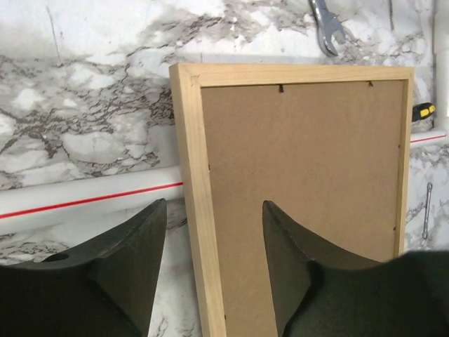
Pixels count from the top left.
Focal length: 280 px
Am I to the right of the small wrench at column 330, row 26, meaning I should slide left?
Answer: no
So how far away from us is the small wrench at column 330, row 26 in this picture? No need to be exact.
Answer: 33 cm
